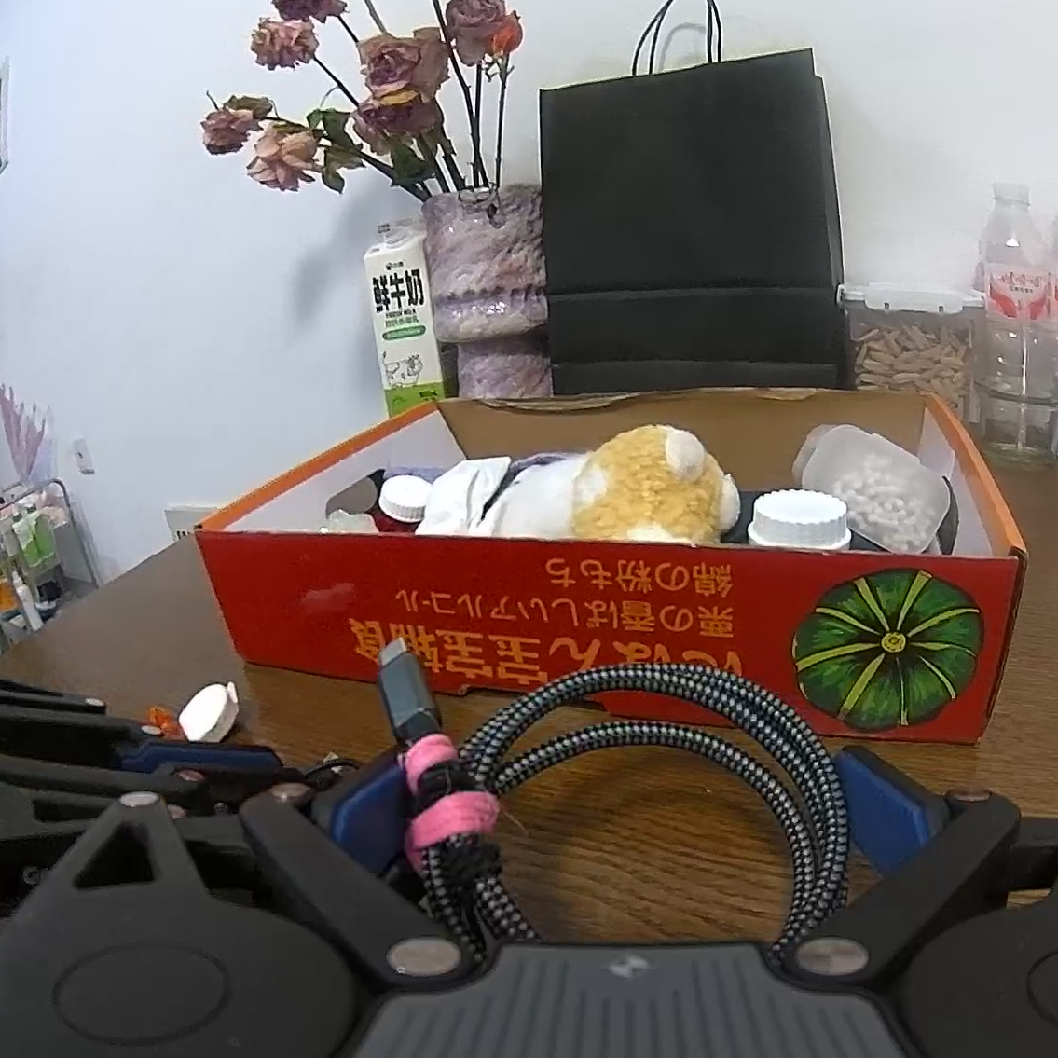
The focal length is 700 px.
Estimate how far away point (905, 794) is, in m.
0.109
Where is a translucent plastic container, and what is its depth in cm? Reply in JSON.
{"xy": [897, 502], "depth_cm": 29.4}
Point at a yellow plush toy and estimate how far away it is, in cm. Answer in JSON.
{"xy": [648, 486], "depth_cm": 25.9}
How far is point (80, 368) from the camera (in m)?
1.112
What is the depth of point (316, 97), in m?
0.664
